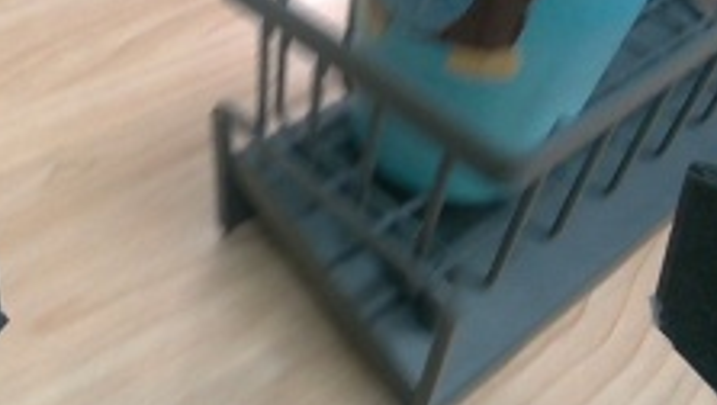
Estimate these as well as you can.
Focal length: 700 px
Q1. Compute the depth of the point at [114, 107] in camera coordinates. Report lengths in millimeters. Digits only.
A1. 281

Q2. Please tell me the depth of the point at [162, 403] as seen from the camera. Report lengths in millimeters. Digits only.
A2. 196

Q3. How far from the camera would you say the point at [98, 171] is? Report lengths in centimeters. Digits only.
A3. 25.5

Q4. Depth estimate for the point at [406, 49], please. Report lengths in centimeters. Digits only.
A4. 16.8

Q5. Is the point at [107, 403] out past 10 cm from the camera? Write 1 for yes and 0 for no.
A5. 1

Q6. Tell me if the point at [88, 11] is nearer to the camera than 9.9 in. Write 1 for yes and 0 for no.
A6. 0

